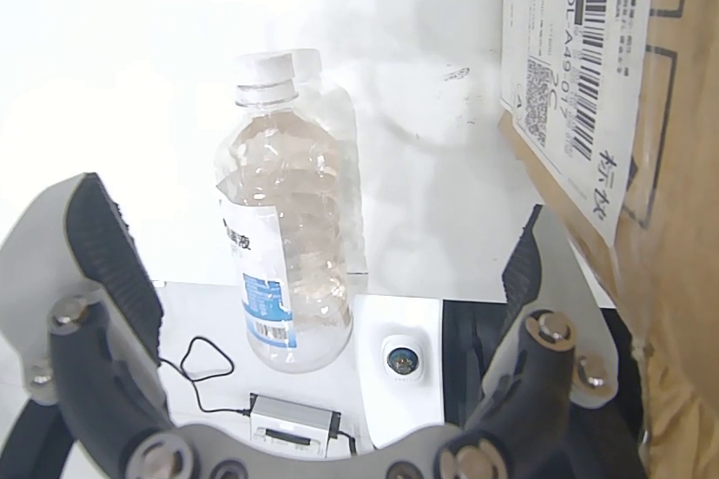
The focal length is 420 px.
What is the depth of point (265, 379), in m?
1.211
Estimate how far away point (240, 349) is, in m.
1.182
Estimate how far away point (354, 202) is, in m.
0.261
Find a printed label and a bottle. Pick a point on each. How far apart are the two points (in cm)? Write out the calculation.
Printed label: pixel (252, 227), depth ≈ 20.5 cm
Bottle: pixel (279, 164), depth ≈ 22.0 cm
Difference across the image ≈ 3.4 cm
Depth difference = 22.0 - 20.5 = 1.5 cm
Straight-line distance = √(difference across the image² + depth difference²) = √(3.4² + 1.5²) = 3.7 cm
